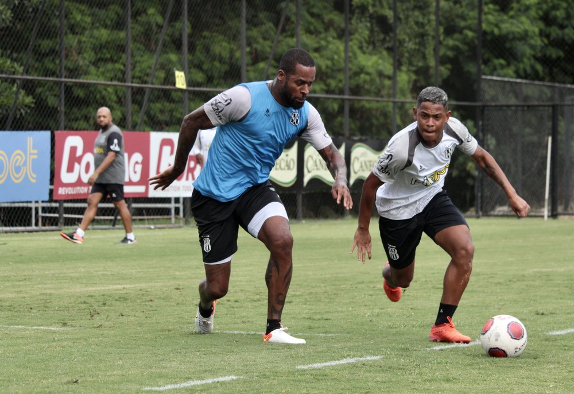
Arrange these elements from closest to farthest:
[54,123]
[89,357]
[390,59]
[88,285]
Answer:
[89,357] < [88,285] < [54,123] < [390,59]

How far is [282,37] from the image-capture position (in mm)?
52750

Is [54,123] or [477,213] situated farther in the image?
[477,213]

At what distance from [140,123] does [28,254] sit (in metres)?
15.9

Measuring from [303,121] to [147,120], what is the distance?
30.9m

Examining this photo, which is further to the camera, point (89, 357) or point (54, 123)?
point (54, 123)

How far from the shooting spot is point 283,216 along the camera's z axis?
13.5 m

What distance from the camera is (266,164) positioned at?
13984 mm

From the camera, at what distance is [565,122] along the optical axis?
51.2 metres

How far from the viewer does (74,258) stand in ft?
85.6

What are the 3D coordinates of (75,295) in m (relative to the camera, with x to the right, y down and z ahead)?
(-2.07, 0.96, 18.42)

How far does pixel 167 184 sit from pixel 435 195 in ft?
6.93

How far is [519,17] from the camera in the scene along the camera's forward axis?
6594cm

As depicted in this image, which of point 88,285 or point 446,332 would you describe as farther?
point 88,285

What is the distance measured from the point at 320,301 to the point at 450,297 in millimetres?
4550

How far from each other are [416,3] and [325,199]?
35.5ft

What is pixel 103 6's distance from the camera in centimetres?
4484

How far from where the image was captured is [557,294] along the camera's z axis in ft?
61.9

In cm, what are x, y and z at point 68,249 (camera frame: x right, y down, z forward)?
(-332, 80, 2872)

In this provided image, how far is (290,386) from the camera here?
32.5 ft

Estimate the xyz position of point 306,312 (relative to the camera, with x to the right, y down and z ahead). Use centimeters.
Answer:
(17, 100, 1639)

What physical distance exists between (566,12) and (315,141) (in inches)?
2210

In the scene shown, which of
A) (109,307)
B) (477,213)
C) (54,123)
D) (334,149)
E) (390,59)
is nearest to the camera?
(334,149)
